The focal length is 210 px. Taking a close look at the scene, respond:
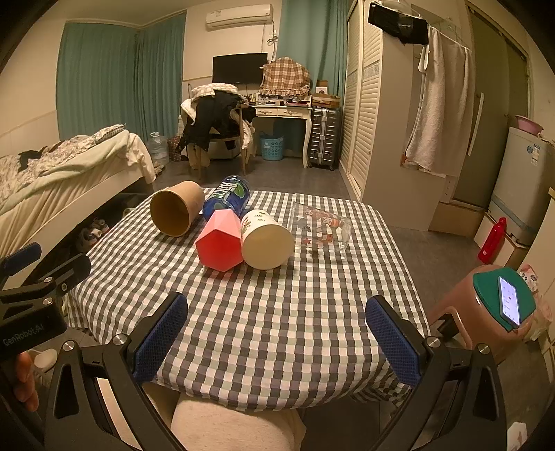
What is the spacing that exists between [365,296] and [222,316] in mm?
188

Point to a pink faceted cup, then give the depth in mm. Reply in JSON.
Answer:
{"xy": [219, 241], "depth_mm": 273}

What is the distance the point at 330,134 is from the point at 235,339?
2341 mm

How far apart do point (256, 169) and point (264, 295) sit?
2131 millimetres

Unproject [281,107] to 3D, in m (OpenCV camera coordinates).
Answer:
(0.039, -1.369, 2.043)

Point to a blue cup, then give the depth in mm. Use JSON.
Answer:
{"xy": [227, 196], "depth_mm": 354}

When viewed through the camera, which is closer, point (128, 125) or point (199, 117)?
point (199, 117)

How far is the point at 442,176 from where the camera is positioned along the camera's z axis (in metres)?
1.106

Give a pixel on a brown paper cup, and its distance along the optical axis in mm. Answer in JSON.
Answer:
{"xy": [177, 212], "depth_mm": 405}

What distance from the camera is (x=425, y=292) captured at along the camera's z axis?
890 millimetres

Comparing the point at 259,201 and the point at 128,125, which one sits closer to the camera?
the point at 259,201

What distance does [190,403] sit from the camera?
0.515ft

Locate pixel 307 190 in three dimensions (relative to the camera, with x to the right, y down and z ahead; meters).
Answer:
(0.263, -0.375, 1.847)

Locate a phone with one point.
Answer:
(509, 301)

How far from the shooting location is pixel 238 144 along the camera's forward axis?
8.035ft

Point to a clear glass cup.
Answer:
(321, 227)

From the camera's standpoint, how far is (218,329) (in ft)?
0.713

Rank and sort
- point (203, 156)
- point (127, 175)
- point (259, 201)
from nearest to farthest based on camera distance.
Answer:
point (259, 201), point (127, 175), point (203, 156)

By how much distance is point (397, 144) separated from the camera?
1070mm

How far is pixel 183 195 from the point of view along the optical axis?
0.329 metres

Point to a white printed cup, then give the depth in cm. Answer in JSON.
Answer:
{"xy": [265, 239], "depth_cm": 28.3}

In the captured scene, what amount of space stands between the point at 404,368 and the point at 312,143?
242.8 cm

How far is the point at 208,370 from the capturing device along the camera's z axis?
17.8cm
